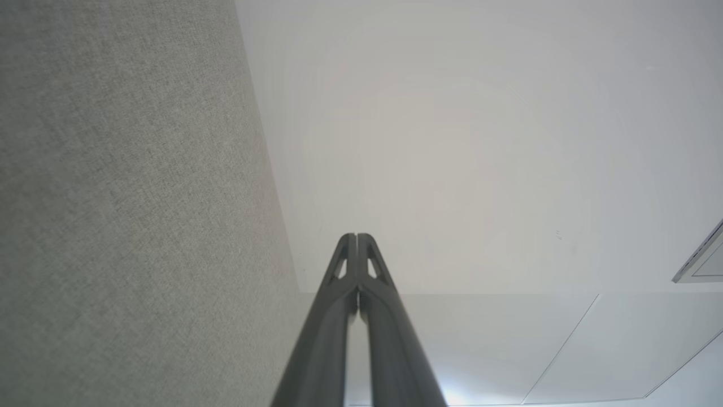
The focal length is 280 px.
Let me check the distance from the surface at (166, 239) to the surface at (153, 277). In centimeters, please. Around 2.5 centimeters, point to point.
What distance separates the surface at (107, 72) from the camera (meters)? Looks like 0.135 meters.
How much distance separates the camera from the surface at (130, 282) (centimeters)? It's about 14.8 centimeters away.
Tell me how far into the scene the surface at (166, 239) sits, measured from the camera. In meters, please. About 0.176 meters from the camera.
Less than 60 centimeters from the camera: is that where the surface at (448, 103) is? Yes
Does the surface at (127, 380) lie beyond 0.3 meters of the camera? No
